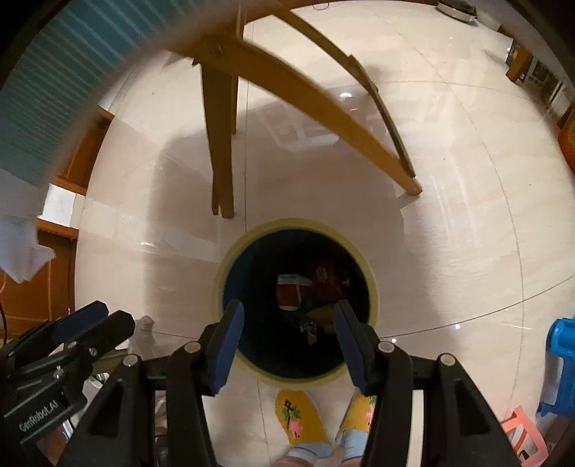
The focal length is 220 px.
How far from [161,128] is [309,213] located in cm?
93.6

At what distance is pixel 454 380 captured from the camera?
53mm

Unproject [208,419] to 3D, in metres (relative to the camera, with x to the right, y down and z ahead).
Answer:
(-0.267, 0.579, 0.537)

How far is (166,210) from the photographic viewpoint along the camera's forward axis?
2.366 ft

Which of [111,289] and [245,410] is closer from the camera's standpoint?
[245,410]

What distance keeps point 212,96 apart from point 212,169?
6.39 inches

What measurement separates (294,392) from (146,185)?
968 mm

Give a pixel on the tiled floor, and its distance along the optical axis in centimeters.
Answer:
(449, 201), 44.0 centimeters

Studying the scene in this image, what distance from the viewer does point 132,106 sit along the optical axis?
1168mm

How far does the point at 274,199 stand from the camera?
1.929 ft

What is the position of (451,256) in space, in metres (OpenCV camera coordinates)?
(0.392, 0.022, 0.421)

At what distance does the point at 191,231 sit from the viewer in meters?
0.663

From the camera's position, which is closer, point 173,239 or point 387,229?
point 387,229

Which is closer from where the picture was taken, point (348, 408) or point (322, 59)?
point (348, 408)

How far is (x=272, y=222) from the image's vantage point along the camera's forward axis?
300 millimetres

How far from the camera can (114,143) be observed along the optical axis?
1105 millimetres

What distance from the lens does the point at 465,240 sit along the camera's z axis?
0.414 metres

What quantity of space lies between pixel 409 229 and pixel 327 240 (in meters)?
0.267
